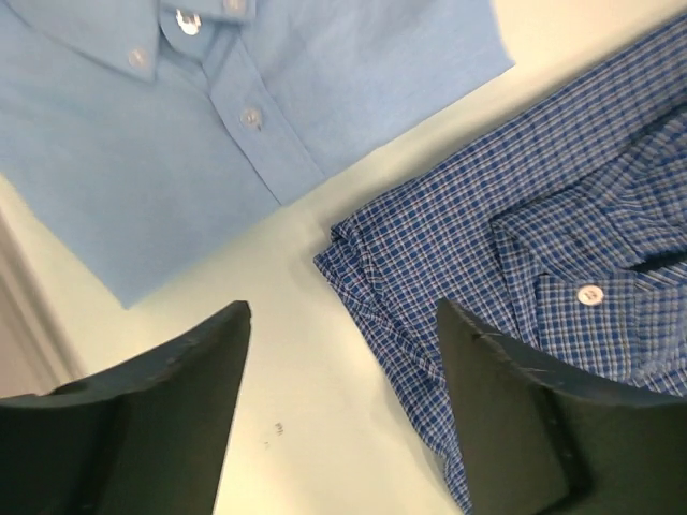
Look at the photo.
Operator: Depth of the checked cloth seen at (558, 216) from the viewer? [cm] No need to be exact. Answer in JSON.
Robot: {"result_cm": 24}
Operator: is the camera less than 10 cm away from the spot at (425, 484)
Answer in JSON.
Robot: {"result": false}
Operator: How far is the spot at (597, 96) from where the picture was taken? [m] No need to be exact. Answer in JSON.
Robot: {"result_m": 0.23}
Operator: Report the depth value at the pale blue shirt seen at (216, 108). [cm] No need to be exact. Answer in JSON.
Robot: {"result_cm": 22}
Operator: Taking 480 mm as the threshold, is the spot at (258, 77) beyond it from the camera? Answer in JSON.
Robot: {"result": false}
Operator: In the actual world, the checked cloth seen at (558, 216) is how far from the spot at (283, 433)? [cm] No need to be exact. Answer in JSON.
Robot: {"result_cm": 22}
